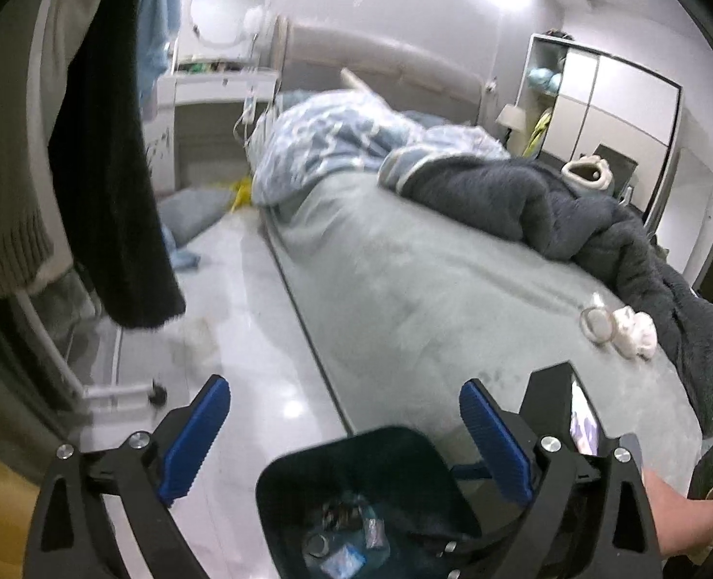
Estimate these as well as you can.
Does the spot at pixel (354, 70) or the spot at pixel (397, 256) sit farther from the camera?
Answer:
The spot at pixel (354, 70)
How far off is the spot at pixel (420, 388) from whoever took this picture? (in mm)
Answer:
Roughly 340 millimeters
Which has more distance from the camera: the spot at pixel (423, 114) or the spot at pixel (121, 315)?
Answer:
The spot at pixel (423, 114)
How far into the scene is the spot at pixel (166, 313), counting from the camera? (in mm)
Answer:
Roughly 372 millimeters
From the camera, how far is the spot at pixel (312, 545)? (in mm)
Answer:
Roughly 384 millimeters
